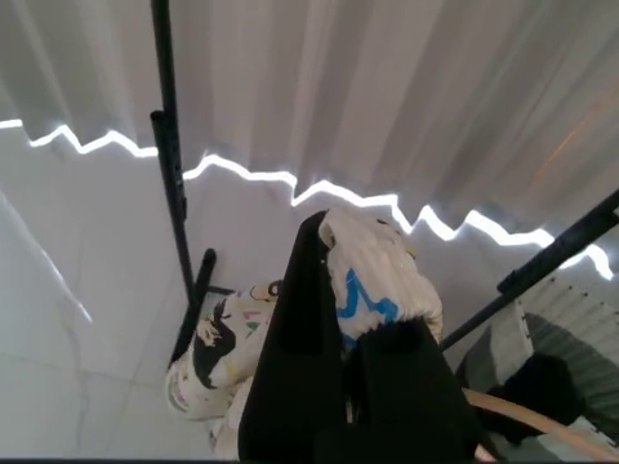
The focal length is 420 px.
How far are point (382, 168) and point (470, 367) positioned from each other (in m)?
0.663

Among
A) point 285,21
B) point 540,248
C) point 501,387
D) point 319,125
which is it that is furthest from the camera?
point 540,248

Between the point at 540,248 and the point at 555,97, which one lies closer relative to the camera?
the point at 555,97

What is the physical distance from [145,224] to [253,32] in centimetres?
67.5

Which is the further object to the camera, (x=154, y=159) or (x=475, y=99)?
(x=154, y=159)

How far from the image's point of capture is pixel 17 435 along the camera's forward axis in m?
0.975

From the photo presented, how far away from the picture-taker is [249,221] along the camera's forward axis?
1412mm

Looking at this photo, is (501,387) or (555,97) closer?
(501,387)

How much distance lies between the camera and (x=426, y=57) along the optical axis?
1045 mm

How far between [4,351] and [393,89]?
1.245 metres

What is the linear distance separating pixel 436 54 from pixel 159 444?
1.184 meters

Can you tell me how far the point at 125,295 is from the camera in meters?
1.204

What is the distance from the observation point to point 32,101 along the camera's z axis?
130.9cm

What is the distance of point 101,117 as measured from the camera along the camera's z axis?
4.472 ft

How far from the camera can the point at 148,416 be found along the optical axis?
1053 millimetres

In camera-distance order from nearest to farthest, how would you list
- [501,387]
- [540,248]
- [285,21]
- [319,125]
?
1. [501,387]
2. [285,21]
3. [319,125]
4. [540,248]

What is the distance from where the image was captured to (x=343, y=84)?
1.147 meters

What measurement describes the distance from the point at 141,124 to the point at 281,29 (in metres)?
0.601

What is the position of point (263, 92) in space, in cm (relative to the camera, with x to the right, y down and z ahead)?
(-13.0, -40.0, 119.4)

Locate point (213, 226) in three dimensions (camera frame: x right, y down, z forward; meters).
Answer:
(-0.316, -0.019, 1.378)

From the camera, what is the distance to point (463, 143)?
4.134ft

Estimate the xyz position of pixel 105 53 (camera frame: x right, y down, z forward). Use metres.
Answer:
(-0.570, -0.499, 1.147)

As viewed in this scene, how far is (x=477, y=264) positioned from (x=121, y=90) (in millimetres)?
1305
